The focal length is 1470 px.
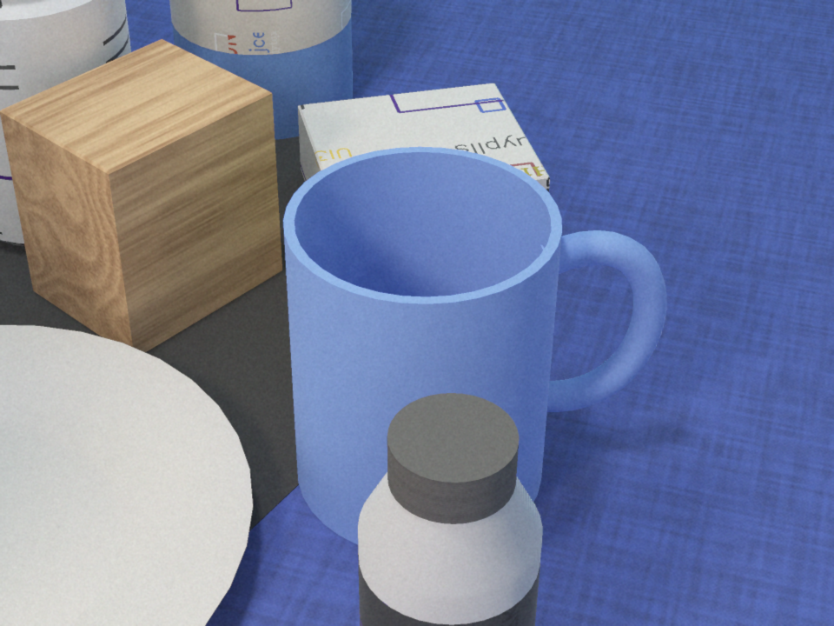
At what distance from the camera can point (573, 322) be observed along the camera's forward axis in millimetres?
523

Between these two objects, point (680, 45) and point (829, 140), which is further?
point (680, 45)

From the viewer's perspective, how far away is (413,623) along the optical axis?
34.3 centimetres

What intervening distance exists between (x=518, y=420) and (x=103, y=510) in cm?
12.8

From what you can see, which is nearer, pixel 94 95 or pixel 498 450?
pixel 498 450

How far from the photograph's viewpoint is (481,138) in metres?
0.561

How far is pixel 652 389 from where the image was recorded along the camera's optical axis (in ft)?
1.621

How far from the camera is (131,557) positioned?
1.388ft

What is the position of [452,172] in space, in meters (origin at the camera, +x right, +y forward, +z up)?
(0.010, 0.437, 0.042)

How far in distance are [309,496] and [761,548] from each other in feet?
0.446

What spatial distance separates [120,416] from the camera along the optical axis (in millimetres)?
465

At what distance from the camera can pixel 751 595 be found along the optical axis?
1.386 ft

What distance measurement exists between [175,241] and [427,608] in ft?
0.651

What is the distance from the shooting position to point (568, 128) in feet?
2.064

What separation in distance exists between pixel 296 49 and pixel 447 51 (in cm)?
10.8

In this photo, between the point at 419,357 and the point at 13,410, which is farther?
the point at 13,410

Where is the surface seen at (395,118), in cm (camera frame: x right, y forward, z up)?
(-0.8, 57.3, 7.6)
